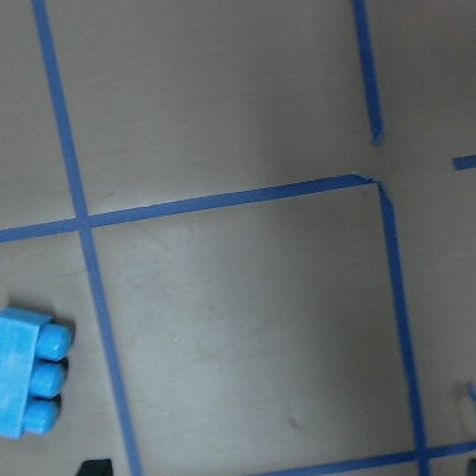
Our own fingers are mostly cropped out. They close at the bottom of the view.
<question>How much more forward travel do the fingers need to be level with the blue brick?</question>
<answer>Approx. 28.0 centimetres.</answer>
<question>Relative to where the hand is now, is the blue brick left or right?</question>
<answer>The answer is left.</answer>
